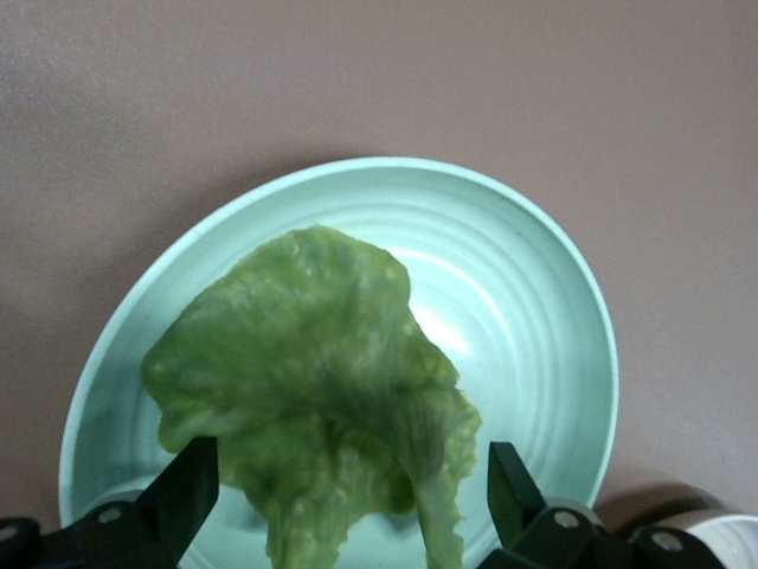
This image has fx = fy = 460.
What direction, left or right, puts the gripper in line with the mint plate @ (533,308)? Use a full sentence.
Aligning the TCP with the mint plate @ (533,308) requires a shift to the right.
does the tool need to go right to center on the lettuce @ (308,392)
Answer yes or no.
no
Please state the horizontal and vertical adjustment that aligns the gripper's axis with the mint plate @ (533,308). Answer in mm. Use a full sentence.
The in-plane displacement from the gripper axis to the mint plate @ (533,308) amounts to 73mm to the right and 52mm up.
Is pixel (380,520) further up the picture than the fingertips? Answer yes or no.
No.
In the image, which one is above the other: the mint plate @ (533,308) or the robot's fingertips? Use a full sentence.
In the image, the mint plate @ (533,308) is above the robot's fingertips.
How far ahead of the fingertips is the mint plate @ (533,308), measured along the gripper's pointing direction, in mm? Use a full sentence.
In the gripper's forward direction, the gap from the tips to the mint plate @ (533,308) measures 31mm.
